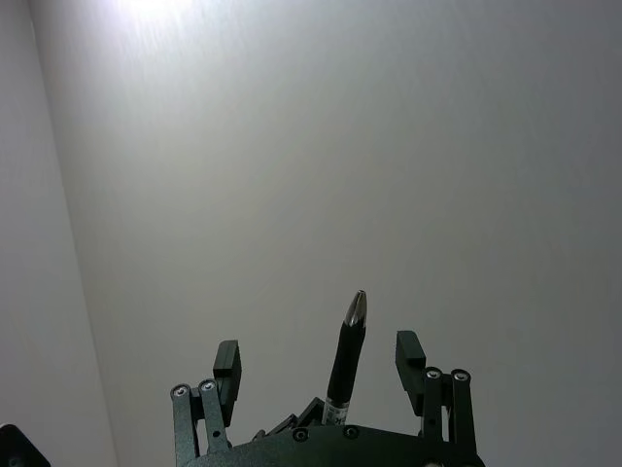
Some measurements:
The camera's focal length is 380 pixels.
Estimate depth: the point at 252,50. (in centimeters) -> 46.9 centimeters
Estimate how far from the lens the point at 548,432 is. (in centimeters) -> 28.7 centimeters
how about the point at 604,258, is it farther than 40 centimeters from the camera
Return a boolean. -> False
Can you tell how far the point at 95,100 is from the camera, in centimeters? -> 70.8 centimeters
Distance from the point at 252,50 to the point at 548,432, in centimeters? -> 48.8 centimeters
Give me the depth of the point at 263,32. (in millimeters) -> 457 millimeters
